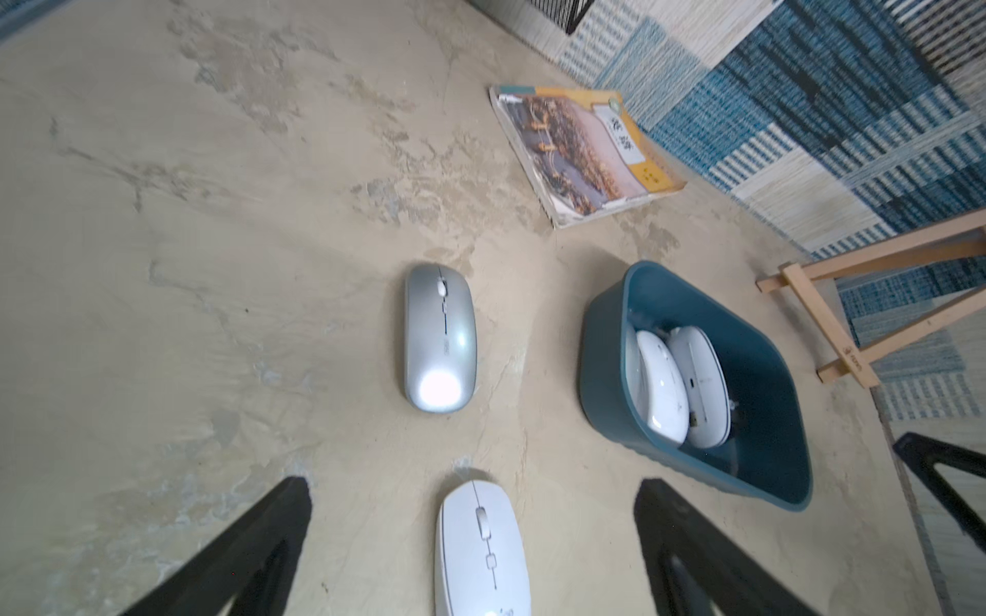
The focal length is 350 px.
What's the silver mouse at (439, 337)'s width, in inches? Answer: Roughly 2.1 inches.
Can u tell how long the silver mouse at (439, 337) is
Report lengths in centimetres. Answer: Around 10.4 centimetres long.
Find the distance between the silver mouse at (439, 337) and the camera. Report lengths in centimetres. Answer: The depth is 24.8 centimetres.
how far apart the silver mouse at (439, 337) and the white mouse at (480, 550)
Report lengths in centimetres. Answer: Around 12.6 centimetres, point to point.
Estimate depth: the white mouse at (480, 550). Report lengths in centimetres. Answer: Approximately 20.7 centimetres.
